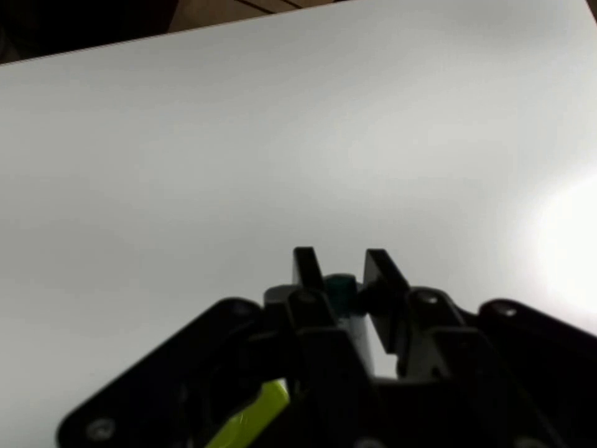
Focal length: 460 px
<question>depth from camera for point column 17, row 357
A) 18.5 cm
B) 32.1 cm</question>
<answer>B) 32.1 cm</answer>
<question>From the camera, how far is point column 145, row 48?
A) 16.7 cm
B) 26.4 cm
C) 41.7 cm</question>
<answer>C) 41.7 cm</answer>
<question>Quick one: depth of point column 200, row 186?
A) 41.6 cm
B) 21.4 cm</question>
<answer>A) 41.6 cm</answer>
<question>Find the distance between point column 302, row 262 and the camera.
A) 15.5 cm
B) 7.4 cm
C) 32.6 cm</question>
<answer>A) 15.5 cm</answer>
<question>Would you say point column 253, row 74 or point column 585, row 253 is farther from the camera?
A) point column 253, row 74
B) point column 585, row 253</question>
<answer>B) point column 585, row 253</answer>
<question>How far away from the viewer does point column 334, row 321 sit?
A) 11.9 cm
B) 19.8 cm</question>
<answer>A) 11.9 cm</answer>
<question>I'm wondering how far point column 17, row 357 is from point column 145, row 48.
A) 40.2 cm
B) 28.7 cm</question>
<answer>B) 28.7 cm</answer>
